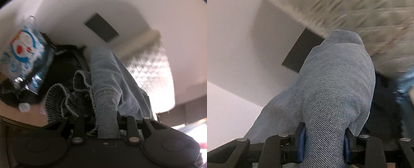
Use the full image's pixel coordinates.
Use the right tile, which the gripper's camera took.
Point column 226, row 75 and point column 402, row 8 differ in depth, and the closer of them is point column 402, row 8.
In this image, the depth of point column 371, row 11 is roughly 14.5 inches.
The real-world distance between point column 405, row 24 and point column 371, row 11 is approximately 3.5 inches.
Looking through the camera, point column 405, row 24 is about 14.8 inches away.
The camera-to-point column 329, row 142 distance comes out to 4.3 inches.
